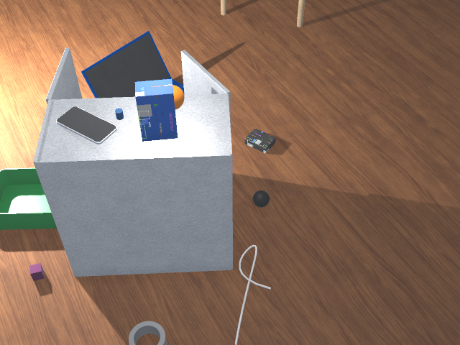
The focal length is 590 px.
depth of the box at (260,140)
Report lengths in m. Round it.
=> Around 2.3 meters
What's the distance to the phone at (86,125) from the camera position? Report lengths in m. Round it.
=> Around 1.6 meters
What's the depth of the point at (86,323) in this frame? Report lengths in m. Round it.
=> Around 1.8 meters
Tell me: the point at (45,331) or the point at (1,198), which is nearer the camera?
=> The point at (45,331)
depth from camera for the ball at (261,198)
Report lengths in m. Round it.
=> Around 2.0 meters
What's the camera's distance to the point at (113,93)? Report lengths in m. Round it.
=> Around 2.4 meters
